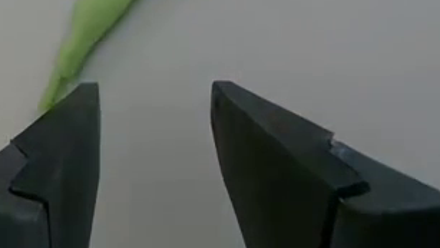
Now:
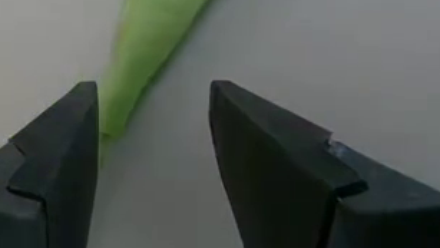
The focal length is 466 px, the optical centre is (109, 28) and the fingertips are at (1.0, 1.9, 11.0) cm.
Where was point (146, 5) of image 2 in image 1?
out of view
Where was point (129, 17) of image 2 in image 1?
out of view
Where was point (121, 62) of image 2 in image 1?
[77, 26]
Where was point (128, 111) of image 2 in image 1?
[78, 63]
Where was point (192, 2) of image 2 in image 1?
out of view
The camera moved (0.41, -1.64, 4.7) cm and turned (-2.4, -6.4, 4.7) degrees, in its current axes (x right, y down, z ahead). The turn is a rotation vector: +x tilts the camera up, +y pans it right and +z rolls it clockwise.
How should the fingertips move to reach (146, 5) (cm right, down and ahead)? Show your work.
In image 1: out of view, so can't triangulate
Depth by eye ≈ 11.9 cm
Right of the camera = (x - centre x) · depth / focal length = (146 - 109) · 11.9 / 466 = 0.9 cm
Down from the camera = (y - centre y) · depth / focal length = (5 - 28) · 11.9 / 466 = -0.6 cm
Offset = (right, down, depth) - fingertips = (0.9, -0.6, 11.9) - (1.0, 1.9, 11.0) = (-0.1, -2.5, 0.9) cm
Between the fingers? no
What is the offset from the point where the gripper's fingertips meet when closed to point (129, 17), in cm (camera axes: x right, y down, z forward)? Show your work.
In image 1: out of view, so can't triangulate
Depth by eye ≈ 12.1 cm
Right of the camera = (x - centre x) · depth / focal length = (129 - 109) · 12.1 / 466 = 0.5 cm
Down from the camera = (y - centre y) · depth / focal length = (17 - 28) · 12.1 / 466 = -0.3 cm
Offset = (right, down, depth) - fingertips = (0.5, -0.3, 12.1) - (1.0, 1.9, 11.0) = (-0.5, -2.2, 1.1) cm
Between the fingers? no
